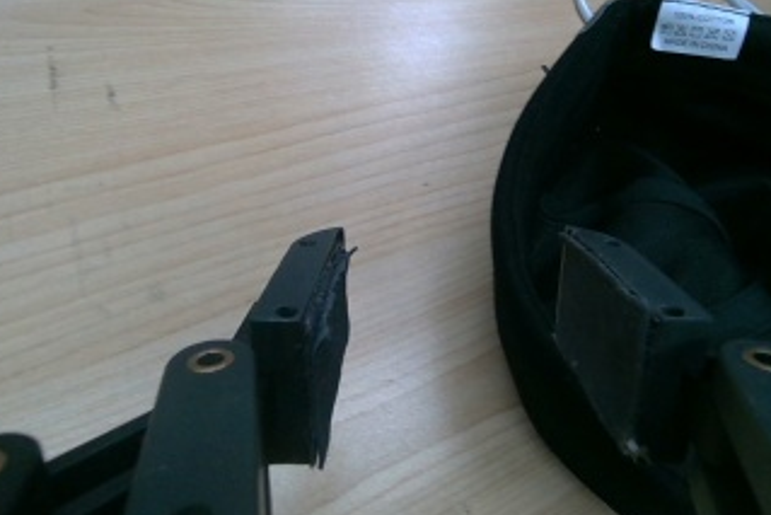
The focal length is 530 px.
Distance of the small white label at x=699, y=27 from the lens in cm?
~19.2 cm

Longest side of the small white label at x=699, y=27 — how long in cm?
~3.0 cm

